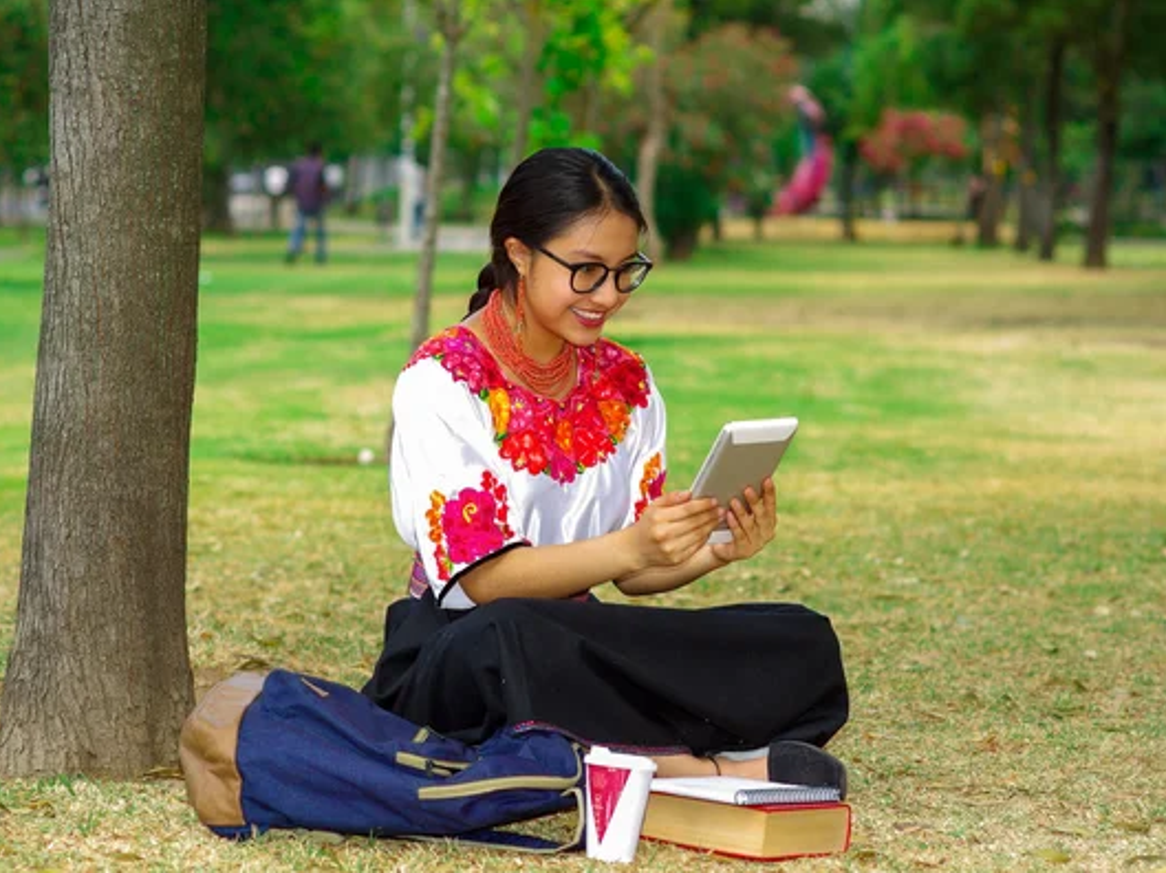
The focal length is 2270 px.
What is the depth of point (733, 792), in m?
4.46
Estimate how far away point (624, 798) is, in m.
4.33
